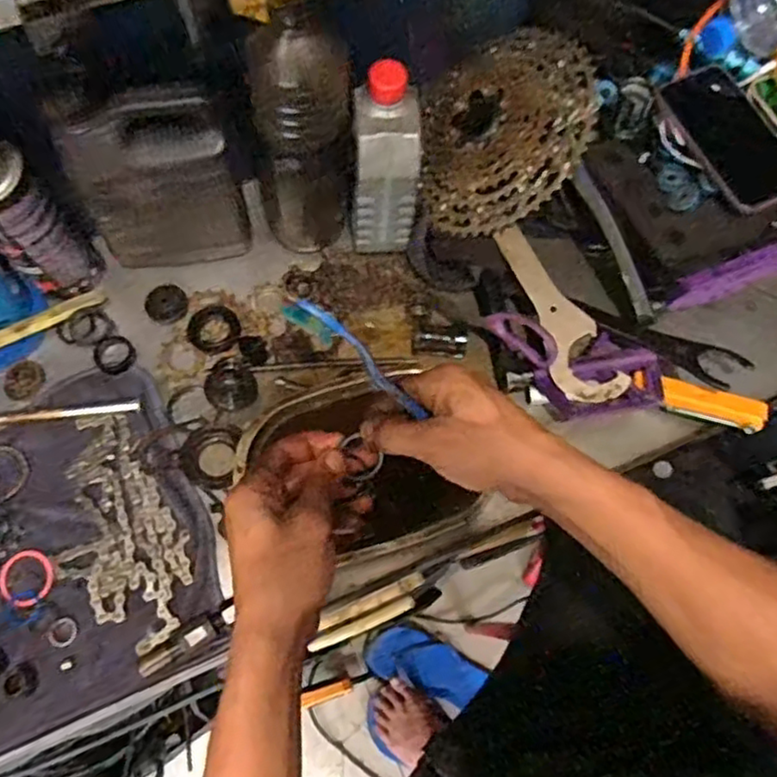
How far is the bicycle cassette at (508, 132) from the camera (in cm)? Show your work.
Endpoints: (508, 33), (508, 226)
Actual size ≈ 17.8 cm
Size in pixels = 226 − 33 = 193 px
Focal length ≈ 680 px
Distance from the camera = focal length × actual size ÷ size in pixels = 680 × 17.8 ÷ 193 = 62.7 cm
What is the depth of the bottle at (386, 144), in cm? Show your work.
Endpoints: (389, 58), (385, 253)
Actual size ≈ 17.4 cm
Size in pixels = √((389 − 385)² + (253 − 58)²) = 195 px
Distance from the camera = focal length × actual size ÷ size in pixels = 680 × 17.4 ÷ 195 = 60.7 cm
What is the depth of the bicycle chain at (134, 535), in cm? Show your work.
Endpoints: (71, 422), (179, 625)
Actual size ≈ 18.9 cm
Size in pixels = √((179 − 71)² + (625 − 422)²) = 230 px
Distance from the camera = focal length × actual size ÷ size in pixels = 680 × 18.9 ÷ 230 = 55.9 cm
